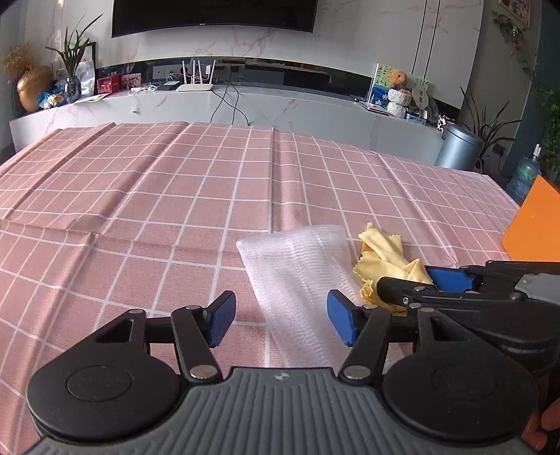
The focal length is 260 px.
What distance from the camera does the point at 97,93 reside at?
1.27 m

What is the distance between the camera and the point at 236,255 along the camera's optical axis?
20.9 centimetres

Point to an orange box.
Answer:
[532, 228]

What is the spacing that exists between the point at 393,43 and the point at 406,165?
140.2 centimetres

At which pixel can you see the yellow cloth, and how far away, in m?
(385, 259), 0.208 m

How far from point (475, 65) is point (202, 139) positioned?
2.06m

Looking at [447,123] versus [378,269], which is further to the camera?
[447,123]

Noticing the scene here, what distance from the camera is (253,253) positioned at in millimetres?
200

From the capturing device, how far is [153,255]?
0.20 meters

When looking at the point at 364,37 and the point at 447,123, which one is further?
the point at 447,123

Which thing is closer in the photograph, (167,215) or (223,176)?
(167,215)

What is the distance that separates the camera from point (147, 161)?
0.31m

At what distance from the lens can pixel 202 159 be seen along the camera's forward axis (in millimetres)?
335

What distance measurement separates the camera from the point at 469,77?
126.3 cm

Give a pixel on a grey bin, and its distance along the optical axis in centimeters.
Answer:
(459,147), 119.0 centimeters

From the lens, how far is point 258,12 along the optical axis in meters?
1.04

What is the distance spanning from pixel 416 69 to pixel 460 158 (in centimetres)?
66.4

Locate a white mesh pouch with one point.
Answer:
(298,266)

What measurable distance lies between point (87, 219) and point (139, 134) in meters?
0.26

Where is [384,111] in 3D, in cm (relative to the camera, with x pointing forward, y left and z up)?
(136.5, -62.1, 74.2)

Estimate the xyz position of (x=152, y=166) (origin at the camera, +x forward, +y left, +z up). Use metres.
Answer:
(0.307, 0.170, 0.089)
